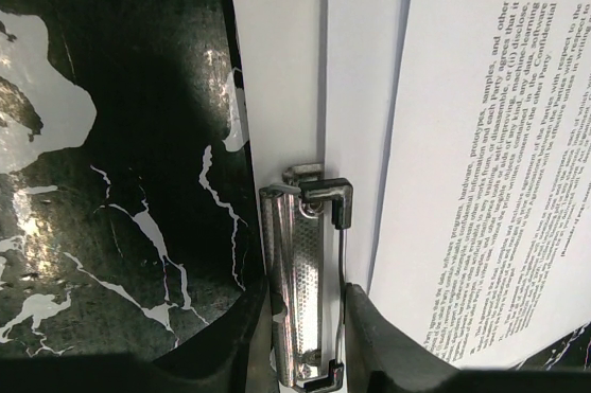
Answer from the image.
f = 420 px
<question>How far left or right should I steer the arm to line up with the metal clip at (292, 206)?</question>
<answer>0.2 in to the left</answer>
<question>The metal clip — depth?</question>
<answer>~5.0 in</answer>
